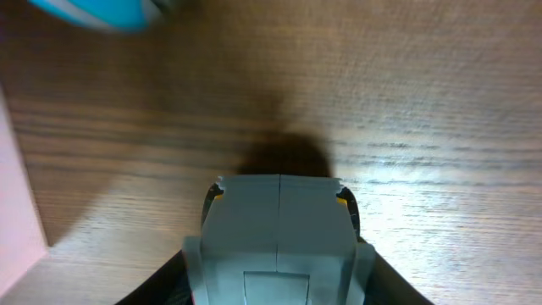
> depth of the spot at (231, 46)
No need to be exact.
about 0.11 m
> Is the distance from the camera to the spot at (195, 257) smaller than the distance from the camera to the spot at (162, 128)?
yes
> How far into the scene is the spot at (92, 248), counting from the camera? No need to be exact.
about 0.17 m
